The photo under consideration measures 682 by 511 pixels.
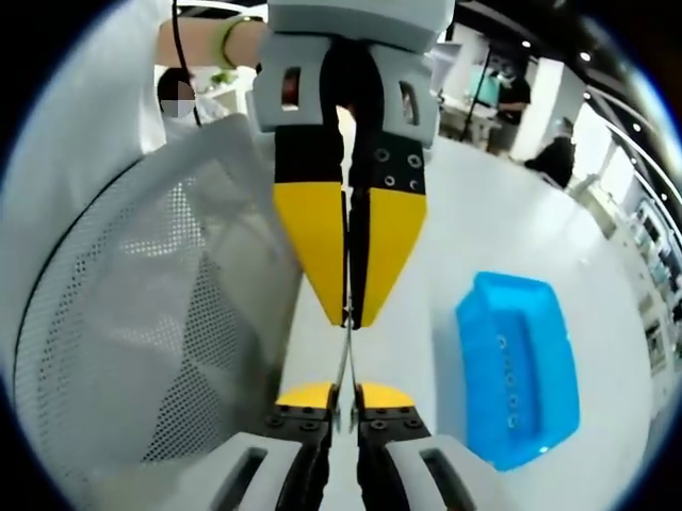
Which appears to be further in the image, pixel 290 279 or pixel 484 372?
pixel 290 279

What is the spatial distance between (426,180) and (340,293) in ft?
1.240

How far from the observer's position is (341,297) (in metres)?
0.070

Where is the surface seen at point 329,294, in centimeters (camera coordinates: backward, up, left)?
(-6.9, -0.7, 0.4)

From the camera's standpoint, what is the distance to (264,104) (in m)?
0.059

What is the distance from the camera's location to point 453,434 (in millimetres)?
137

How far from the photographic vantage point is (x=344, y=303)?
0.234 ft

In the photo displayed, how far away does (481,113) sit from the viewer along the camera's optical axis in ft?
4.437

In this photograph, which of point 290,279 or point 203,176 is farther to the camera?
point 290,279

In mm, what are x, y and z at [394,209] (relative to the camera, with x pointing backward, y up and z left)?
(-71, 21, -17)

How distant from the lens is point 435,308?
21.2 cm

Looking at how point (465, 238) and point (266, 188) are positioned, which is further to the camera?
point (465, 238)

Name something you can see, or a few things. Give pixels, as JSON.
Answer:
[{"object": "thin metal tweezers", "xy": [343, 363]}]

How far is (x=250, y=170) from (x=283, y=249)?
0.084 m

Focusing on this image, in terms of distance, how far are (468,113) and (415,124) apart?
206.2 centimetres

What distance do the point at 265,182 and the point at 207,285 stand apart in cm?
11.1

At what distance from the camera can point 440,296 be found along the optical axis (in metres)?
0.221

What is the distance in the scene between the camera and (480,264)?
25.4cm
